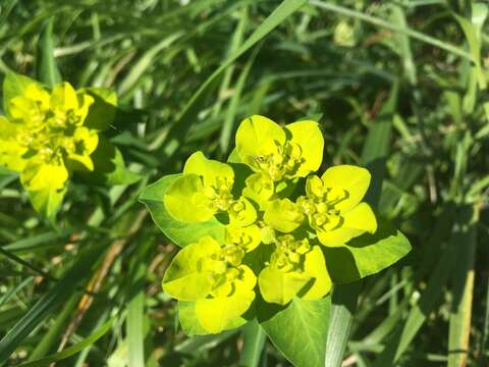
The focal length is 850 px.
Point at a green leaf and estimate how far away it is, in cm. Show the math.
Position in the image: (367, 254)
Opposite edges: (328, 270), (405, 238)
Size in the image = sqrt((405 - 328)^2 + (270 - 238)^2) = 83 px
True size ≈ 2.0 cm
Depth = focal length * true size / size in the image = 850 * 2.0 / 83 = 20.5 cm
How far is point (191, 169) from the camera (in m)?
0.201
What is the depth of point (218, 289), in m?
0.195
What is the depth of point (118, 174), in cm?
24.6
